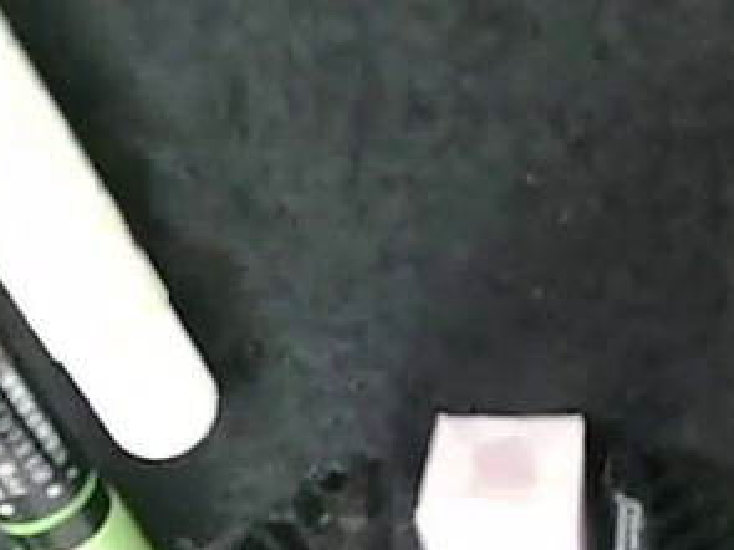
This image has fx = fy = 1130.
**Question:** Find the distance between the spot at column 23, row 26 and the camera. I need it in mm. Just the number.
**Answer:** 108

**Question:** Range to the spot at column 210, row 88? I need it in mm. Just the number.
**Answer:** 107

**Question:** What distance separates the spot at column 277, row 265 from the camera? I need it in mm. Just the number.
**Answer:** 115

